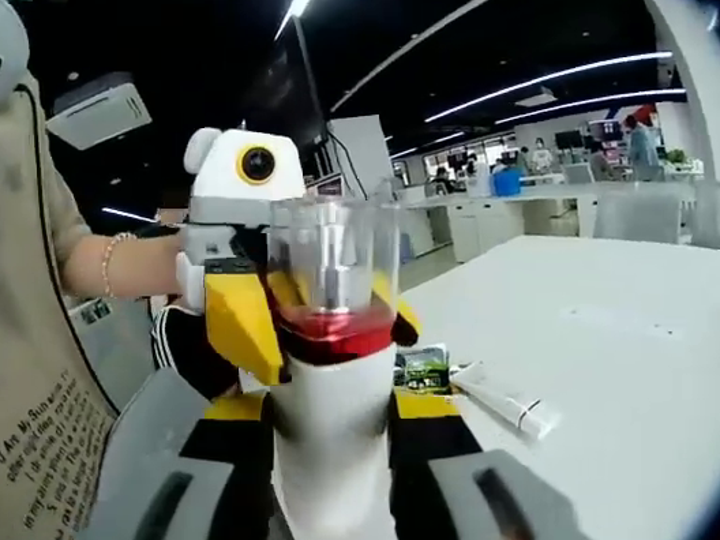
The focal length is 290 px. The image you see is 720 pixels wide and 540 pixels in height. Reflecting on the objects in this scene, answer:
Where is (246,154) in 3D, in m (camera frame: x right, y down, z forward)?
(-0.072, -0.075, 0.164)

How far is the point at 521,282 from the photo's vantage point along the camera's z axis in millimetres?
665

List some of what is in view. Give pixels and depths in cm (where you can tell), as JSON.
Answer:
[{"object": "pump bottle", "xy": [333, 348], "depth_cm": 8.2}, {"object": "table", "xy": [636, 348]}, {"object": "white tube", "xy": [499, 404], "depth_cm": 30.4}]

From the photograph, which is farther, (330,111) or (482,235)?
(330,111)

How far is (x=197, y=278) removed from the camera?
0.118 m

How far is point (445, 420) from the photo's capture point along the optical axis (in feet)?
0.263

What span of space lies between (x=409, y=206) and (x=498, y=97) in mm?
3343

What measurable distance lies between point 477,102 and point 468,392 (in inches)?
223.71

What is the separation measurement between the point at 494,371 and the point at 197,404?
0.435 m

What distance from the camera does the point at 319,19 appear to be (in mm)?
1865

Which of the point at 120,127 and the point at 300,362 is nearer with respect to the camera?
the point at 300,362

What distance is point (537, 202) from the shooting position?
277.9 centimetres

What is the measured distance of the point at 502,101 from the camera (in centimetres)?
459.8

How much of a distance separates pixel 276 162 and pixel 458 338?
466mm

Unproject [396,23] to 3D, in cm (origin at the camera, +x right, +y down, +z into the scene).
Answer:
(43.7, -245.3, 207.1)

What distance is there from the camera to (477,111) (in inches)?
192.85

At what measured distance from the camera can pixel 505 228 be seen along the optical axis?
8.158ft

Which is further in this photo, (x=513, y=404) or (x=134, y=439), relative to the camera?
(x=513, y=404)
